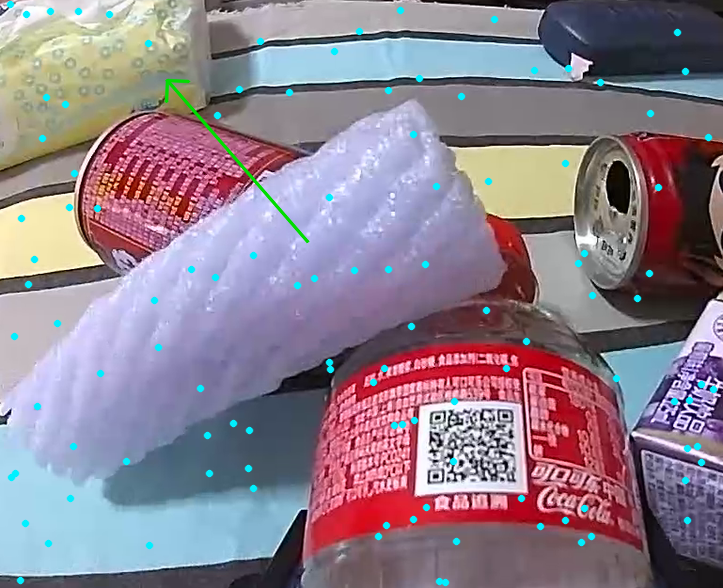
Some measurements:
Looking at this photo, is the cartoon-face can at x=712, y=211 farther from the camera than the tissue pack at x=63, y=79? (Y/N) N
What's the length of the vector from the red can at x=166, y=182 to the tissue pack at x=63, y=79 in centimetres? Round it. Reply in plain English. Looks like 12 centimetres.
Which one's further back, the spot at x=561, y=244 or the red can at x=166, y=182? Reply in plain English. The spot at x=561, y=244, I'd say.
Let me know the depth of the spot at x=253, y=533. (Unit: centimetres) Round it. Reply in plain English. Depth: 12 centimetres.
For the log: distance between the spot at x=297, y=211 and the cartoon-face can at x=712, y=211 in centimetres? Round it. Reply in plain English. Around 11 centimetres.
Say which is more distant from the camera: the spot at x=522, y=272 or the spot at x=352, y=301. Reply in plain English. The more distant is the spot at x=522, y=272.
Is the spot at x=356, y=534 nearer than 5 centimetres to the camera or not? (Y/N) N
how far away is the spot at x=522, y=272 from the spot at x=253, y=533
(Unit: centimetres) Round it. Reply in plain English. About 9 centimetres, straight-line.
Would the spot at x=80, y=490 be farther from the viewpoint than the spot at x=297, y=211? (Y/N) Y
